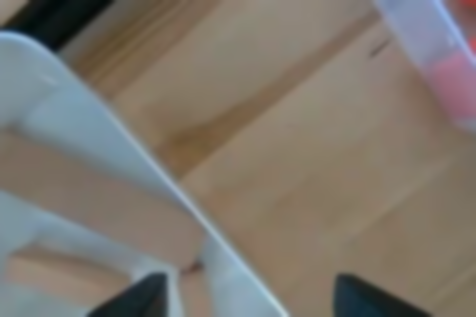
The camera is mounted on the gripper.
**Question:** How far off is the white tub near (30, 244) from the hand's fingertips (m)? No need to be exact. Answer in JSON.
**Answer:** {"result_m": 0.18}

